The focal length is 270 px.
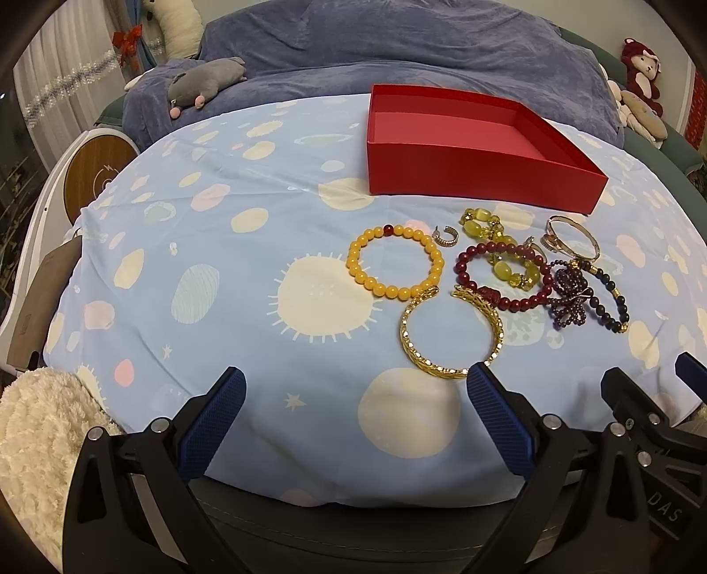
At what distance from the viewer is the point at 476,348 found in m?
0.14

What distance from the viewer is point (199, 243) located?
202mm

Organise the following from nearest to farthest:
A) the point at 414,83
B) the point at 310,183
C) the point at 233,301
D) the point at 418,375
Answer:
1. the point at 418,375
2. the point at 233,301
3. the point at 310,183
4. the point at 414,83

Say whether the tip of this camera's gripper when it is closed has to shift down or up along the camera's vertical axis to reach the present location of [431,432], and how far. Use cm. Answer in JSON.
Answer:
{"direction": "down", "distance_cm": 3.4}

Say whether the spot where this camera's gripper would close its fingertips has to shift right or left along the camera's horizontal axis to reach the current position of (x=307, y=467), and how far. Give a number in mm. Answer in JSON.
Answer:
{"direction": "left", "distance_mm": 22}

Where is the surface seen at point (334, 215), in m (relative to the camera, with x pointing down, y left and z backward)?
(-0.056, 0.016, -0.208)

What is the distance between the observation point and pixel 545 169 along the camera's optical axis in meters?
0.17

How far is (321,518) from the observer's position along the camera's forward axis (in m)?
0.09

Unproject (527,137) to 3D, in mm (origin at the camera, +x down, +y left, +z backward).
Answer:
(-223, -259, -301)

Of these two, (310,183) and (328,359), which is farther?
(310,183)

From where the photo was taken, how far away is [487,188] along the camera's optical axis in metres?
0.20

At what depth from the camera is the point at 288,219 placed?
0.686ft

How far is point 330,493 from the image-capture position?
0.10 metres

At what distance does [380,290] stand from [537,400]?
0.368 feet

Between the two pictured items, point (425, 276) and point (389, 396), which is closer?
point (389, 396)

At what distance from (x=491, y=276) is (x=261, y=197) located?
204 millimetres

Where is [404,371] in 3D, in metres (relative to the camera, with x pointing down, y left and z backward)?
(0.043, -0.026, -0.133)

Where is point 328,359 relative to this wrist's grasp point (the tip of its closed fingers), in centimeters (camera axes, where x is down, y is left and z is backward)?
(0.3, 1.3, -0.9)

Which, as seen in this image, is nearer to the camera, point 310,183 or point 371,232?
point 371,232

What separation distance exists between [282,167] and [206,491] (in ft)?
0.95

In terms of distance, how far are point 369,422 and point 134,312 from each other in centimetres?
19.2

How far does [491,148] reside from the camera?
27.6 cm

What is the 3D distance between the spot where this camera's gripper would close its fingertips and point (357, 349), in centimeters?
1.2

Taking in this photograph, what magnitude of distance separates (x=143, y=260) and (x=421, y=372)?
251 millimetres

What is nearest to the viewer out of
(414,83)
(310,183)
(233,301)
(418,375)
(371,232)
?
(418,375)

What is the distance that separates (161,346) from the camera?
0.15 metres

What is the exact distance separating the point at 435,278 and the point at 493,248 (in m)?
0.05
